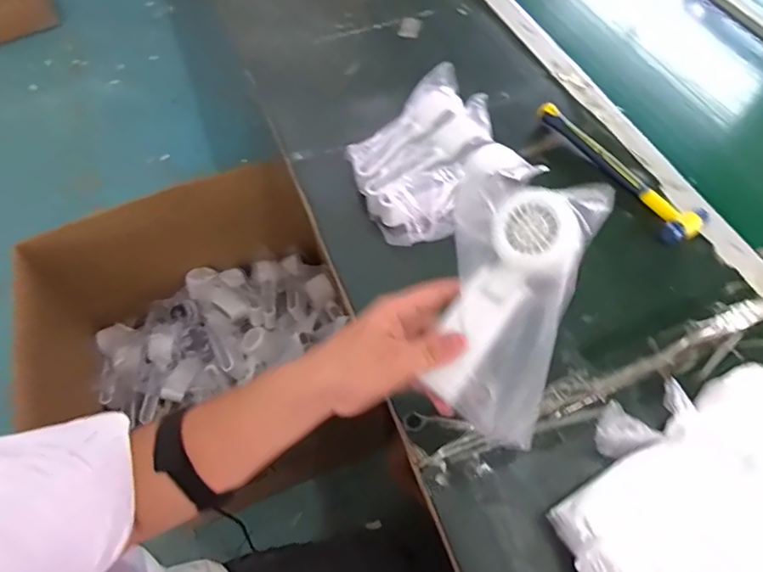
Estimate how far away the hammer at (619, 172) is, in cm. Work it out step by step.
Edge pixels: (536, 114), (701, 230)
Actual size parallel to the image plane ~ 24.7 cm
Size in pixels = sqrt((701 - 536)**2 + (230 - 114)**2) = 202 px
Focal length ~ 500 px
Distance = focal length * actual size / size in pixels = 500 * 24.7 / 202 = 61.1 cm
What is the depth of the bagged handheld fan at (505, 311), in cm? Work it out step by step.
Edge pixels: (591, 184), (502, 445)
Actual size parallel to the image plane ~ 19.8 cm
Size in pixels = sqrt((591 - 502)**2 + (445 - 184)**2) = 276 px
Distance = focal length * actual size / size in pixels = 500 * 19.8 / 276 = 35.9 cm
